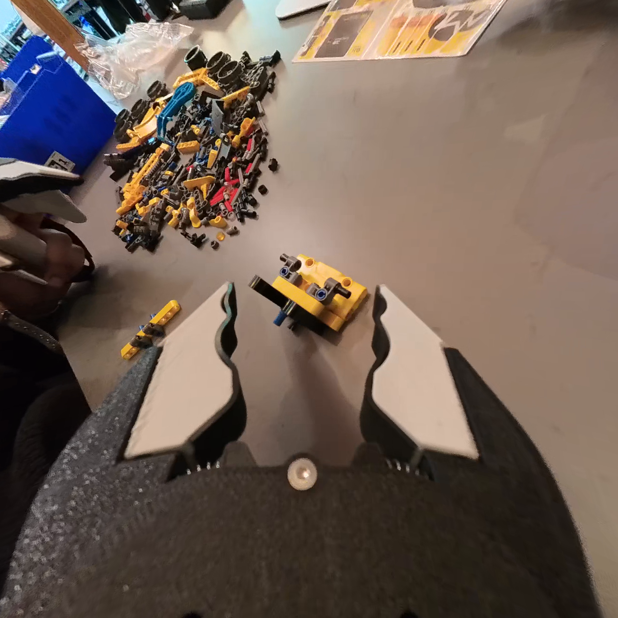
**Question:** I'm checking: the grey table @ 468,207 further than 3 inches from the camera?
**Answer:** yes

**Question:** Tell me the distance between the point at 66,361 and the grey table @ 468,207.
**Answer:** 17.8 inches

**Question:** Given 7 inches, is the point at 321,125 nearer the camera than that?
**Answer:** no

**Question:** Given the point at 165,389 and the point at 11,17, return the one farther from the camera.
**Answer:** the point at 11,17

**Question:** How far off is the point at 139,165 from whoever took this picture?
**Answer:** 14.6 inches

